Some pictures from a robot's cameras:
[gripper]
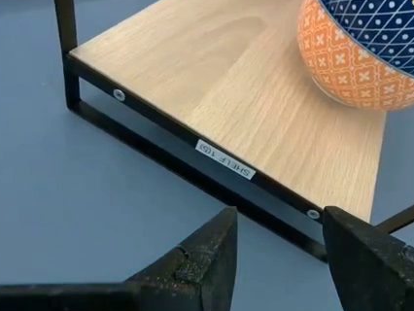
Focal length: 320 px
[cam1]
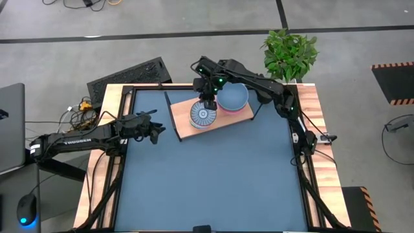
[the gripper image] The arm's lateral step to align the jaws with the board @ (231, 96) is 24 mm to the left.
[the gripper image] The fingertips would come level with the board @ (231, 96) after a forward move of 108 mm.
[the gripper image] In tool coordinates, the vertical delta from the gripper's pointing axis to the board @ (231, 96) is 29 mm up.
